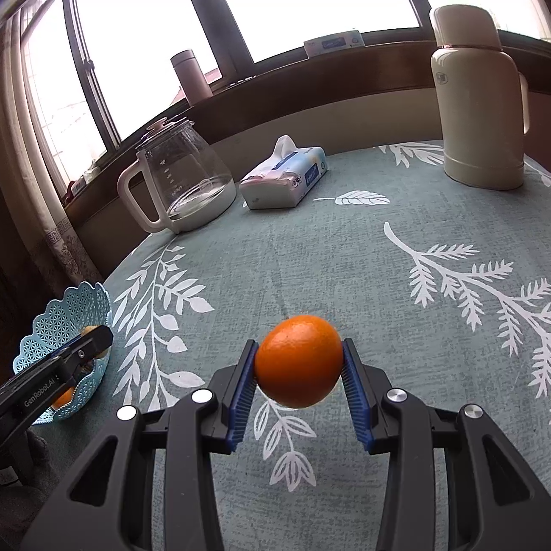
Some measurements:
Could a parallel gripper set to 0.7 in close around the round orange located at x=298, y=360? no
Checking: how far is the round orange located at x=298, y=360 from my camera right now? around 9.7 cm
